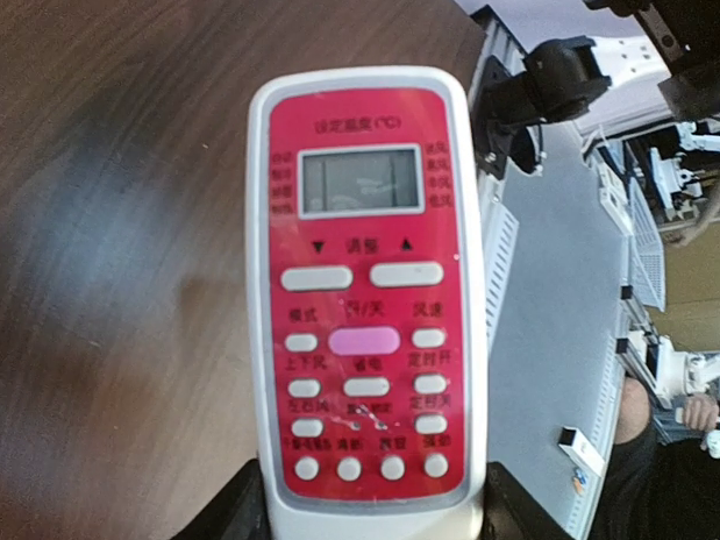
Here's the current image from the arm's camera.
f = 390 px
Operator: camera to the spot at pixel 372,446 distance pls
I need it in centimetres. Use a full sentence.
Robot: In this image, the depth of the spot at pixel 372,446 is roughly 7.7cm.
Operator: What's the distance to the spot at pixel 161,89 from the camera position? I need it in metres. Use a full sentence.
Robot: The estimated depth of the spot at pixel 161,89 from the camera is 0.231m.
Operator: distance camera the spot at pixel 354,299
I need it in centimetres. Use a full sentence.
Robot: The spot at pixel 354,299 is at a depth of 8.0cm.
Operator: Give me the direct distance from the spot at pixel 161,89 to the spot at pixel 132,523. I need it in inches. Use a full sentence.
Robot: As the crow flies, the spot at pixel 161,89 to the spot at pixel 132,523 is 11.4in.
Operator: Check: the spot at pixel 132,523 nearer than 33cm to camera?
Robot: yes
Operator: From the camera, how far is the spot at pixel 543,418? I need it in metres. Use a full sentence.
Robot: The spot at pixel 543,418 lies at roughly 0.433m from the camera.
